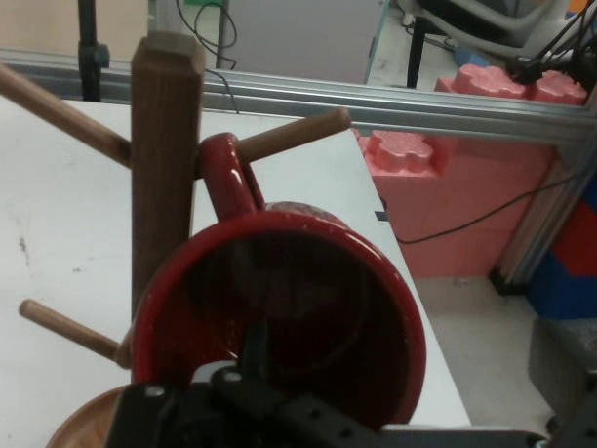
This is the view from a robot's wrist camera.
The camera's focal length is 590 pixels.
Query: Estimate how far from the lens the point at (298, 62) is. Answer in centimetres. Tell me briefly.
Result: The point at (298, 62) sits 116.4 cm from the camera.
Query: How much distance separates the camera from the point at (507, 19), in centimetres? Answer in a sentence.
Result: The range from the camera to the point at (507, 19) is 141.0 cm.
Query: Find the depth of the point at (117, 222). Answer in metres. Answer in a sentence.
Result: From the viewpoint of this photo, the point at (117, 222) is 0.599 m away.
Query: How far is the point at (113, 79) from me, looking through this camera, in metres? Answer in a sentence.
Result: Looking through the camera, the point at (113, 79) is about 0.887 m away.
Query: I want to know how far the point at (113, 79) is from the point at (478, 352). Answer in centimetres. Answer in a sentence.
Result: The vector from the point at (113, 79) to the point at (478, 352) has a length of 92.6 cm.
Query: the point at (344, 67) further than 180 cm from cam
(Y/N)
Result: N
